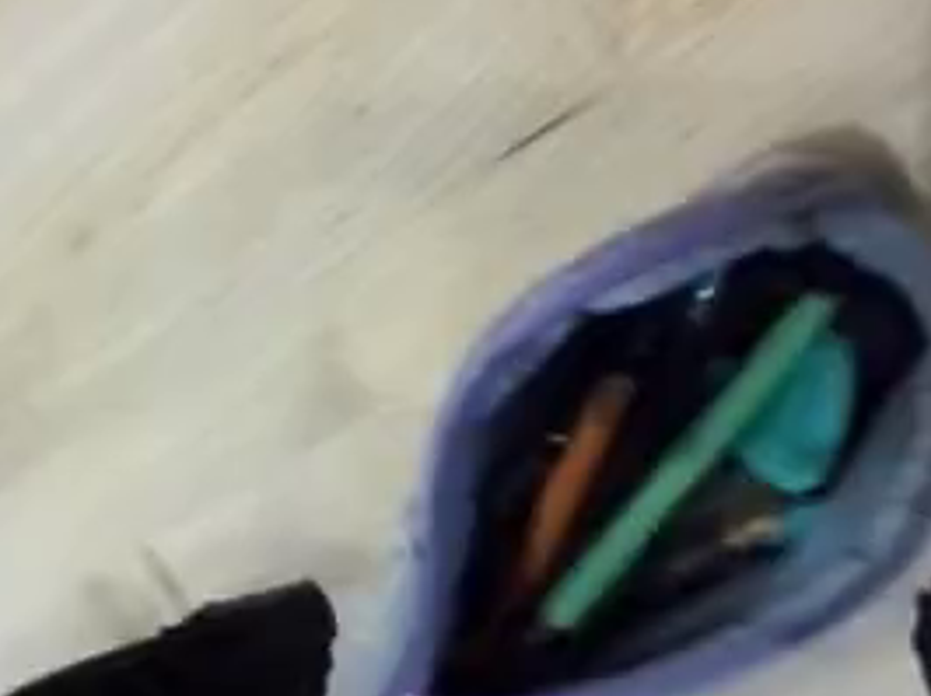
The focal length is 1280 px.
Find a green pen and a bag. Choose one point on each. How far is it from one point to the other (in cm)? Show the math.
Green pen: pixel (596, 571), depth ≈ 34.3 cm
Bag: pixel (806, 225), depth ≈ 29.4 cm
Offset in the image plane ≈ 9.5 cm
Depth offset = 34.3 - 29.4 = 4.9 cm
Total distance = √(offset in the image plane² + depth offset²) = √(9.5² + 4.9²) = 10.7 cm
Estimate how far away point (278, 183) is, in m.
0.399
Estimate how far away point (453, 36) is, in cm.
36.2
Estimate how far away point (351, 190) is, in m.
0.390
